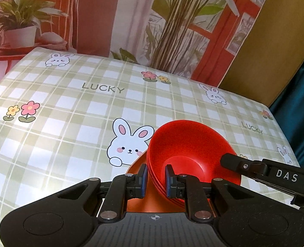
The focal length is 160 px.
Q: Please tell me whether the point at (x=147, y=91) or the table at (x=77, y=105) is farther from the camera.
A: The point at (x=147, y=91).
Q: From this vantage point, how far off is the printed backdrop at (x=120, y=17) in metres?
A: 0.354 m.
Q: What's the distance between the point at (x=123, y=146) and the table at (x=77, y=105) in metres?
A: 0.117 m.
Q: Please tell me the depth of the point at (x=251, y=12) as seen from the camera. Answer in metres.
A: 0.304 m.
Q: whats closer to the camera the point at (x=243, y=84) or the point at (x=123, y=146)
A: The point at (x=123, y=146).
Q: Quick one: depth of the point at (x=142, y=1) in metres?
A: 0.320 m.
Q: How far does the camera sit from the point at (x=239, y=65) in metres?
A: 0.444 m.
